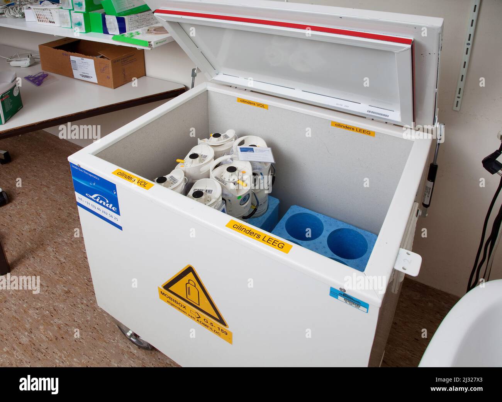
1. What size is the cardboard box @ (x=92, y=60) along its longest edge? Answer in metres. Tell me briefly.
Approximately 0.46 m.
